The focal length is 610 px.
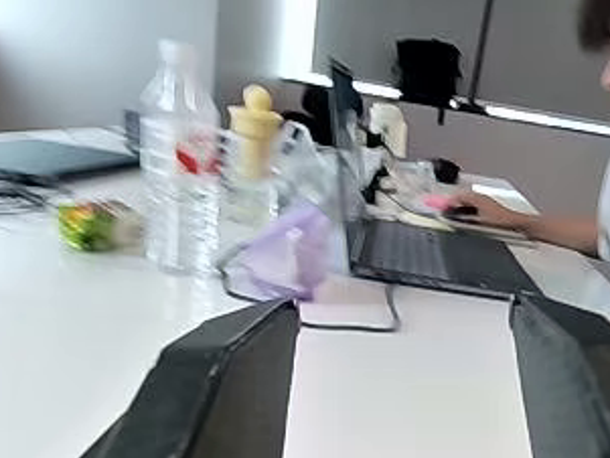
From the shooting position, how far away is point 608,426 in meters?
0.057

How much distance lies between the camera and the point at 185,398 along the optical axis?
6.8 cm

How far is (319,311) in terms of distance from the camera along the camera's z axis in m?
0.653

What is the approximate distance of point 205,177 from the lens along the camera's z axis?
661mm

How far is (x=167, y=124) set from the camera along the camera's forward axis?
25.24 inches

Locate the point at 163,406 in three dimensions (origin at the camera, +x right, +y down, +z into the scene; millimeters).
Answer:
(-15, 19, 68)

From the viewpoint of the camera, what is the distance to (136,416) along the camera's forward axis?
6.7 cm

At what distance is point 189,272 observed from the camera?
0.681 metres

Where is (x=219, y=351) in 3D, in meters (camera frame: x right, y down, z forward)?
(-0.010, 0.014, 0.074)

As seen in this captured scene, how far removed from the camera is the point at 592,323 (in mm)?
74

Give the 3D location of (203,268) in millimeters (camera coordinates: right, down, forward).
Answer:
(-106, 44, 689)

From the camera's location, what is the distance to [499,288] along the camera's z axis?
785 millimetres
